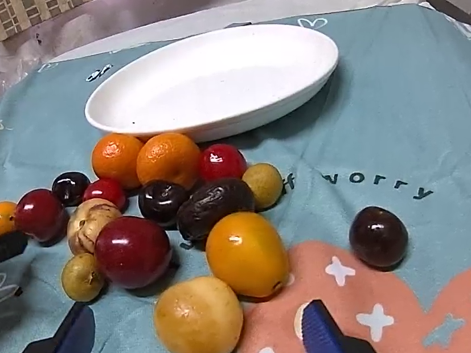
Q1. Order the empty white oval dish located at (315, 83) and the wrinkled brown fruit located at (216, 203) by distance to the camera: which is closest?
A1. The wrinkled brown fruit.

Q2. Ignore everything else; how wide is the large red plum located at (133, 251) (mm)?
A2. 41 mm.

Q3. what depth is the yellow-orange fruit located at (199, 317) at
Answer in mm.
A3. 139 mm.

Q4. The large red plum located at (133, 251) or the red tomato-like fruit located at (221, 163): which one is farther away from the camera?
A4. The red tomato-like fruit.

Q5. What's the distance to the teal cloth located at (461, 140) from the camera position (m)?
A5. 0.175 m.

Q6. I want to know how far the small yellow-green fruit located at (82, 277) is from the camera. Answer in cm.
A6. 19.0 cm.

